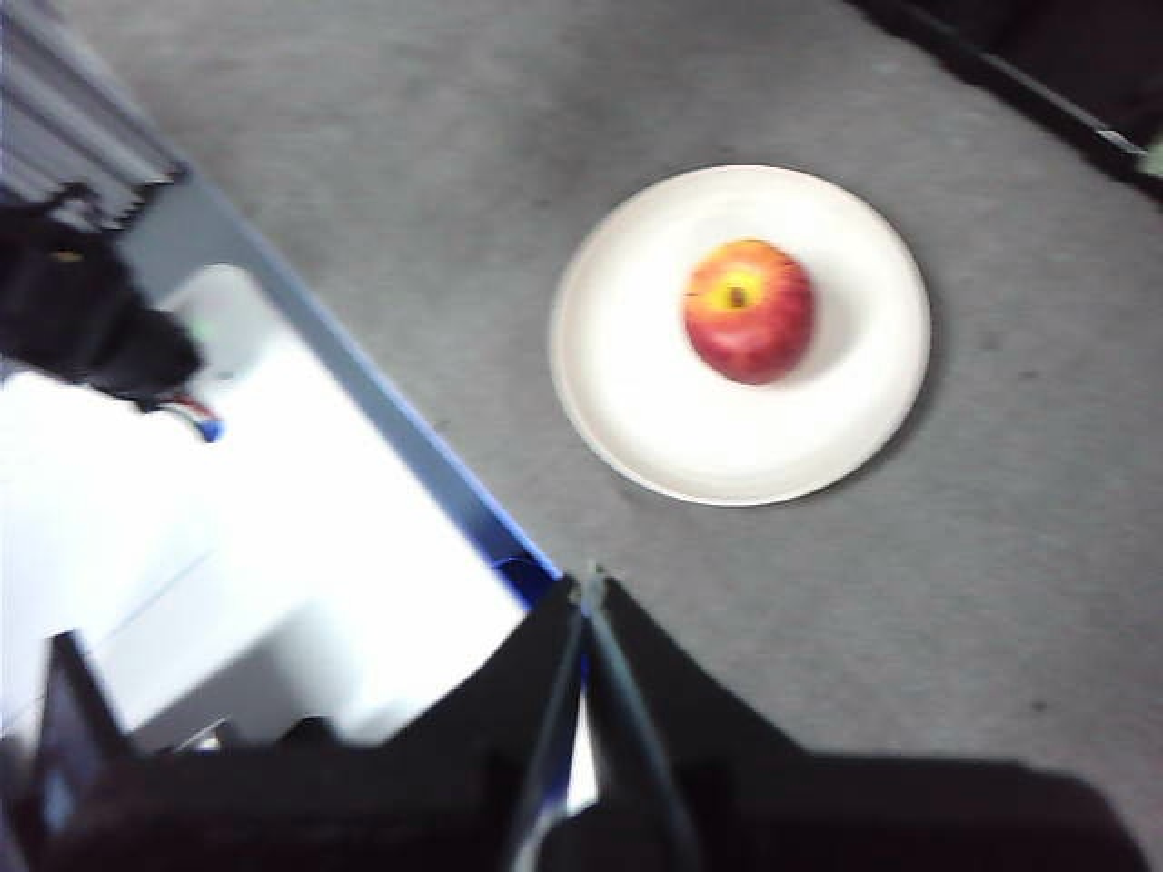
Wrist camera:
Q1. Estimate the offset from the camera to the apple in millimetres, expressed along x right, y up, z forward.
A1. (76, 64, 408)

